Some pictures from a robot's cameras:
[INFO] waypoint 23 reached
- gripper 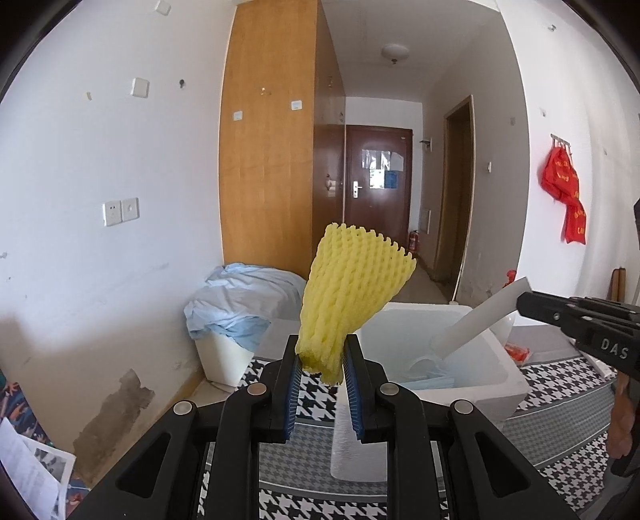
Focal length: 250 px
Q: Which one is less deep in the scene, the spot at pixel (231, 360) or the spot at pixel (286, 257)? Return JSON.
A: {"estimate": "spot at pixel (231, 360)"}
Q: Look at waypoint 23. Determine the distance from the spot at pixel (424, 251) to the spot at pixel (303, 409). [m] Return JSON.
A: {"estimate_m": 3.30}
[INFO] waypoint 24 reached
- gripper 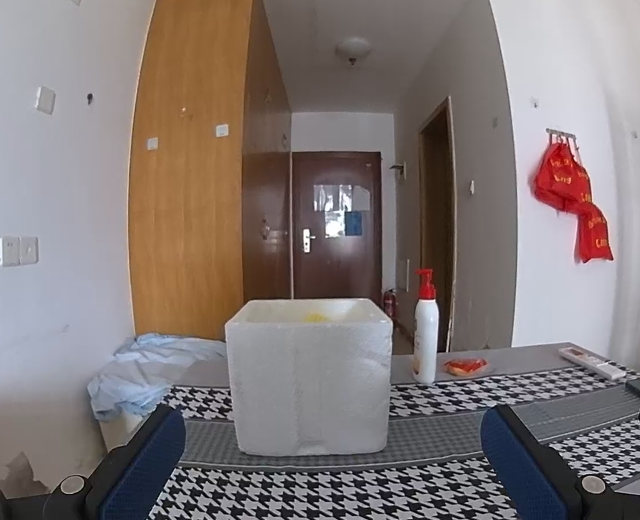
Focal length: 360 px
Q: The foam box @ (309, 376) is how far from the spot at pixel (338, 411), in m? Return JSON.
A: {"estimate_m": 0.05}
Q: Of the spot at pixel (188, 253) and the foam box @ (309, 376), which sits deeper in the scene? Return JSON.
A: {"estimate": "spot at pixel (188, 253)"}
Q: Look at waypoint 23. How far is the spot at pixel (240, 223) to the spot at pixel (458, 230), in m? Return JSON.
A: {"estimate_m": 2.18}
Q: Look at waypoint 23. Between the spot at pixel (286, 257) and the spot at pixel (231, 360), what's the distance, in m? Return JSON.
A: {"estimate_m": 0.67}
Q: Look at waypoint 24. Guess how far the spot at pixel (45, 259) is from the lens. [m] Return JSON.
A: {"estimate_m": 0.97}
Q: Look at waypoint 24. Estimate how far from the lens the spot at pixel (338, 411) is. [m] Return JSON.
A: {"estimate_m": 0.36}
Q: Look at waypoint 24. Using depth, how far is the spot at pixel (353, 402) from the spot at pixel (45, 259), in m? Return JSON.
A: {"estimate_m": 1.16}
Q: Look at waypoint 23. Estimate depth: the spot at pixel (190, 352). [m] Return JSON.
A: {"estimate_m": 1.17}
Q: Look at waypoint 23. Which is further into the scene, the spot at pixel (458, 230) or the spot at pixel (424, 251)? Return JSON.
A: {"estimate": "spot at pixel (424, 251)"}
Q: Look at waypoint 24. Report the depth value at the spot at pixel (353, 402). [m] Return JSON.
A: {"estimate_m": 0.36}
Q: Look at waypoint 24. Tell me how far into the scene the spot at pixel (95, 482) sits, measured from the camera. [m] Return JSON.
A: {"estimate_m": 0.06}
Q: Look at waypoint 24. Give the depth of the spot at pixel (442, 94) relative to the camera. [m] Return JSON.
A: {"estimate_m": 2.36}
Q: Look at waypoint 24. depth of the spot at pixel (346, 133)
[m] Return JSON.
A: {"estimate_m": 4.01}
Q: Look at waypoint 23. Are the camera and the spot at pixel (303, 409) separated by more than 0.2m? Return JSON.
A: {"estimate": true}
